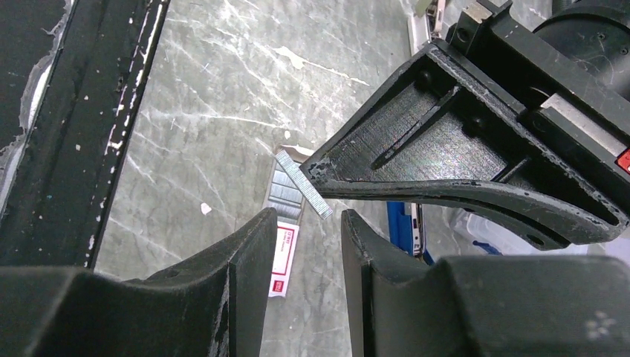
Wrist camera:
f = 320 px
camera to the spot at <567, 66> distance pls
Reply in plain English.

Close to 0.114 m.

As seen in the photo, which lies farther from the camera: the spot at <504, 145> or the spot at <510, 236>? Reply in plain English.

The spot at <510, 236> is the more distant one.

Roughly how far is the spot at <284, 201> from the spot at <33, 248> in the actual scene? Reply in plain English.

Roughly 0.196 m.

